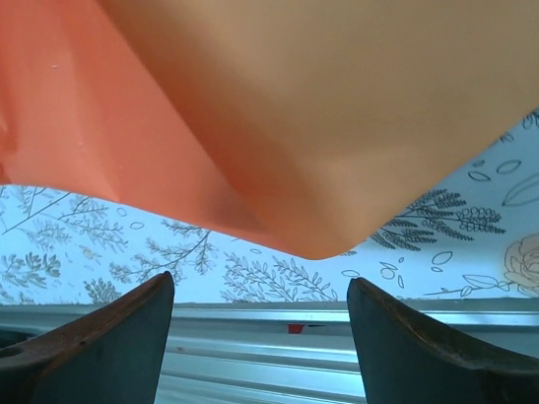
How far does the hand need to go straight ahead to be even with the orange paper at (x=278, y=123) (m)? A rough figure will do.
0.05m
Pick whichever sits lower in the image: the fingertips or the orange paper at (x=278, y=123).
the fingertips
